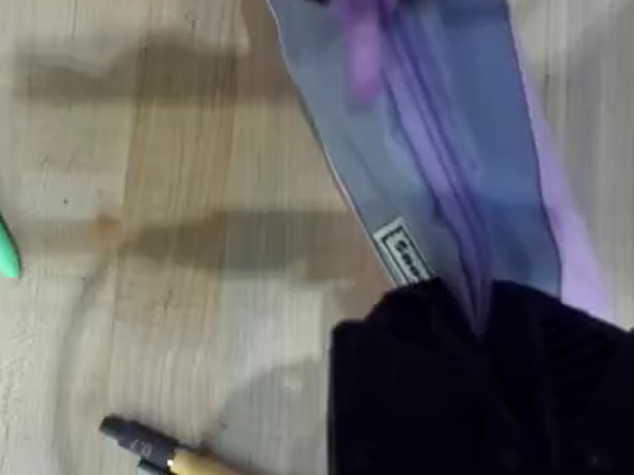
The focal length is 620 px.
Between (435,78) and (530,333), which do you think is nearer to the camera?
(530,333)

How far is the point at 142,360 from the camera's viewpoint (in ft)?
0.861

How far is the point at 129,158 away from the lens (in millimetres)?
272

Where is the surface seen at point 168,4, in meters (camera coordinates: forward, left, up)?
(0.280, 0.067, 0.105)

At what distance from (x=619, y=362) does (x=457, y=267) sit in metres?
0.051

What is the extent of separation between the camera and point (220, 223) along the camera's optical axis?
0.881 ft

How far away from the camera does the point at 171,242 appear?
0.268 meters

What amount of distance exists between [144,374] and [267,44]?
154 millimetres

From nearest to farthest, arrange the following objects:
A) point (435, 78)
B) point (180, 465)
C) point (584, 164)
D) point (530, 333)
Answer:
point (530, 333)
point (435, 78)
point (180, 465)
point (584, 164)

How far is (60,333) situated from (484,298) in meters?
0.181

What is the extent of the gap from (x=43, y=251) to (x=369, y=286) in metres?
0.143

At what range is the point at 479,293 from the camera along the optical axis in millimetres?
184

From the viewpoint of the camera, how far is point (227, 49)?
27.7 cm

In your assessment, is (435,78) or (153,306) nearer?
(435,78)

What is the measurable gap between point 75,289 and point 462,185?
0.566ft

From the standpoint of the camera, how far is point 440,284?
186 millimetres

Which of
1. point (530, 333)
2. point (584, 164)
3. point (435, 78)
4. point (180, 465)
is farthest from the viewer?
point (584, 164)

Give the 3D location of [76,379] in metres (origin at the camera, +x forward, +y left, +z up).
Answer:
(0.262, 0.102, -0.061)

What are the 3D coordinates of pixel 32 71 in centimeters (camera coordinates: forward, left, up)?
(27.7, 12.7, 7.4)

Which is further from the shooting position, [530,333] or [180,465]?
[180,465]

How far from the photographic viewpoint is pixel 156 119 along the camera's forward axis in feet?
0.899

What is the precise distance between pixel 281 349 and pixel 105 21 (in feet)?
0.546

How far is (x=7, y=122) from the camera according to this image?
10.81 inches
